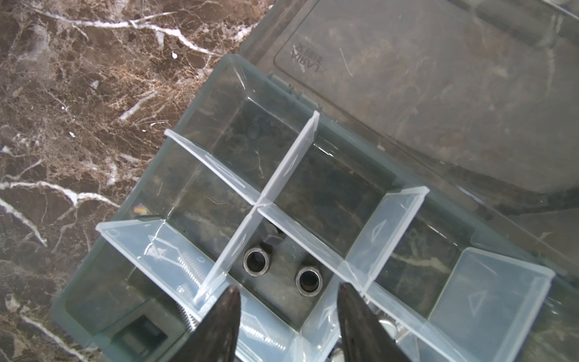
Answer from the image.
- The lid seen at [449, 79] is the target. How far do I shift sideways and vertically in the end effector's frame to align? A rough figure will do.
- right 14 centimetres, up 8 centimetres
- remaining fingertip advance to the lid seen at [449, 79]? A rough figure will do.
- 13 centimetres
